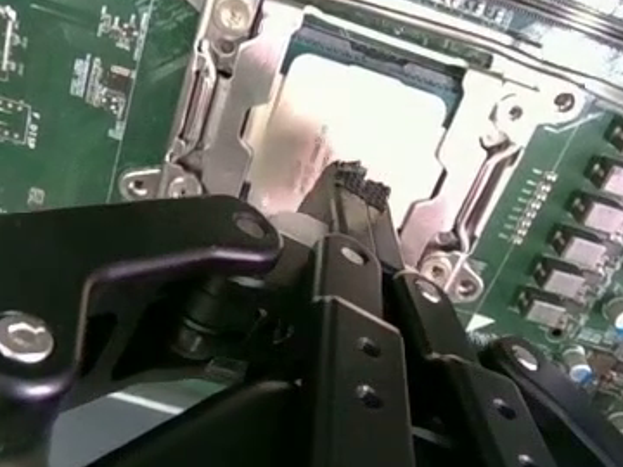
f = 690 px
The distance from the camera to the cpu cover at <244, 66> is 15.8 centimetres.
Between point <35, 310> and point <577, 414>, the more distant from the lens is point <577, 414>.
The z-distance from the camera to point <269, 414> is 8.5 centimetres.
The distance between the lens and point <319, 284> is 10.9 centimetres.
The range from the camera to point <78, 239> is 9.1 centimetres.
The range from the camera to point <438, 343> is 11.2 centimetres.
